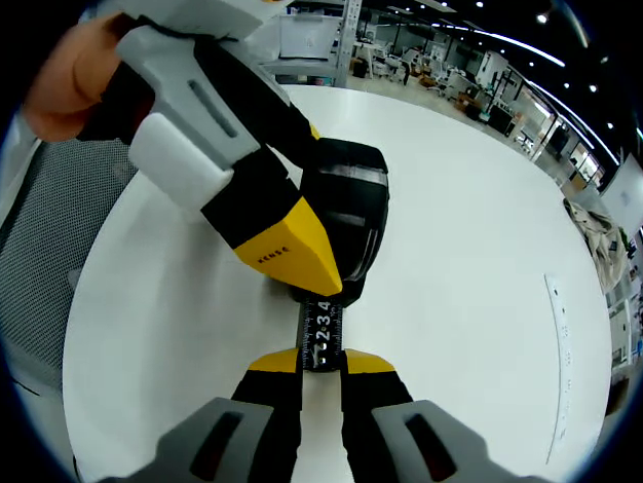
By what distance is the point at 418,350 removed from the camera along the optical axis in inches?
5.08

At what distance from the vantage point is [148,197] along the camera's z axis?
0.603 feet

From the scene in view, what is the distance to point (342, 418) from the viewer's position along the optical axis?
0.101 metres

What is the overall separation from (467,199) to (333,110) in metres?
0.257

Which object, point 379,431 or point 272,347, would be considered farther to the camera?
point 272,347

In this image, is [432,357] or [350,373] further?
[432,357]

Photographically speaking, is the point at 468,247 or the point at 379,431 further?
the point at 468,247

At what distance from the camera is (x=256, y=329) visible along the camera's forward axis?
0.424 ft

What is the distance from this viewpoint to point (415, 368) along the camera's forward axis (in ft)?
0.399

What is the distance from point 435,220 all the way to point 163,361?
267 mm

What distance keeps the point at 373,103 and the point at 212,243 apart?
1.339 ft

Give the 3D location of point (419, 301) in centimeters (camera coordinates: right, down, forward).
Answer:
(7.5, 4.6, 15.0)

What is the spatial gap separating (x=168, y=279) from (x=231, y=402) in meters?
0.127

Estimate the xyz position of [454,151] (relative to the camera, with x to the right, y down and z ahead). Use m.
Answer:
(0.231, -0.158, 0.304)

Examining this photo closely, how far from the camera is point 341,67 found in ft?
2.212

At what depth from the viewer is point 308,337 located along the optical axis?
114mm

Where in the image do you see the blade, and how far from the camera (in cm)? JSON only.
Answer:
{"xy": [322, 336], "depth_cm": 11.5}

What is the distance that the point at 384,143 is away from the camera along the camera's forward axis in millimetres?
275
